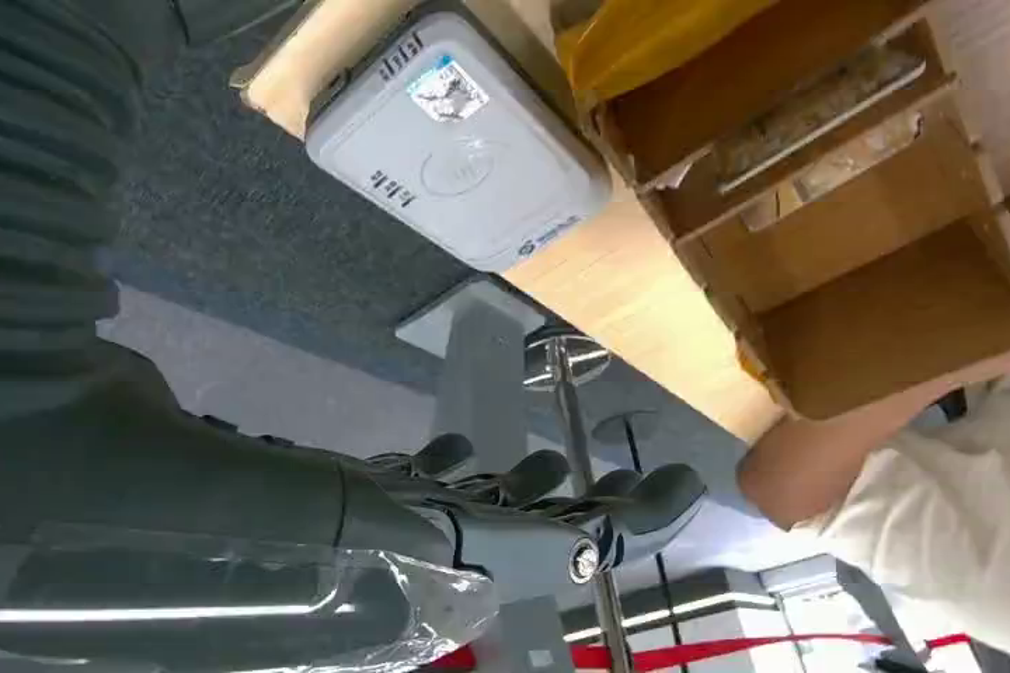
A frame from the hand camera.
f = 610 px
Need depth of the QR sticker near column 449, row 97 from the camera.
23.3 centimetres
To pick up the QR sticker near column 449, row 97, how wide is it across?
2.4 centimetres
